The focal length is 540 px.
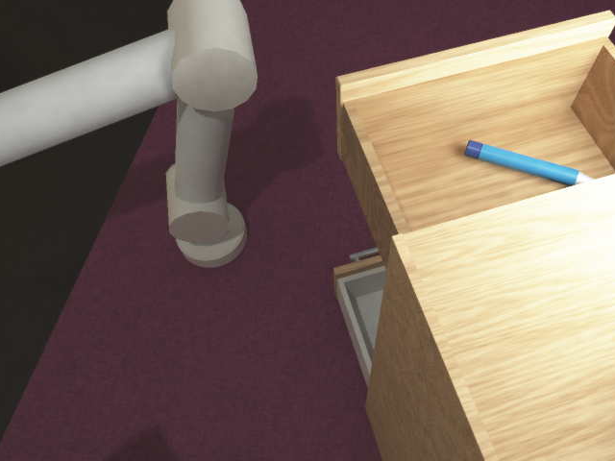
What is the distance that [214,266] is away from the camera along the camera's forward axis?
92.5cm

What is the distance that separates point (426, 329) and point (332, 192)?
69.1cm

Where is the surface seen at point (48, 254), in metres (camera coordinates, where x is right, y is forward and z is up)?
(-0.860, 1.815, -0.082)

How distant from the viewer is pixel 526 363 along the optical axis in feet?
0.956

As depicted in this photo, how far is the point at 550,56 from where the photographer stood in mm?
439

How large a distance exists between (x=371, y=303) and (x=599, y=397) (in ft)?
1.945

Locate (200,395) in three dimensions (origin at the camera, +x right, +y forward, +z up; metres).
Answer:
(-0.163, 0.826, -0.252)

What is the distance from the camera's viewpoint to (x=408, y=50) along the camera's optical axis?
116.0cm

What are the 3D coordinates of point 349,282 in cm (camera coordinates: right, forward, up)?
(6.4, 81.6, -8.0)

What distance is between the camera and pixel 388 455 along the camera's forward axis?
673 millimetres

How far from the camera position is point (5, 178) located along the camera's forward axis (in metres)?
1.984

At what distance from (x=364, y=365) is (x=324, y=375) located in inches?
3.50

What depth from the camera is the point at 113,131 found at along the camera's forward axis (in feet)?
6.770

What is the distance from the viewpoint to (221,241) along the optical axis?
916 millimetres

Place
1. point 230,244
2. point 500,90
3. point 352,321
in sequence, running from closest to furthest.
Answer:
1. point 500,90
2. point 352,321
3. point 230,244

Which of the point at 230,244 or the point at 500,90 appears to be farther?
the point at 230,244

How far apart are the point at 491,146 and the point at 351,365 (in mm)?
469

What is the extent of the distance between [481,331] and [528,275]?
4.8 cm

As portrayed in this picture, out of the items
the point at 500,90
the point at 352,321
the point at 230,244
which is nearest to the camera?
the point at 500,90

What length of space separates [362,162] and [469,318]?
0.159m

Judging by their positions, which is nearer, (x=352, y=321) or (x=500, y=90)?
(x=500, y=90)

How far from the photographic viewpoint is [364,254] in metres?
0.858
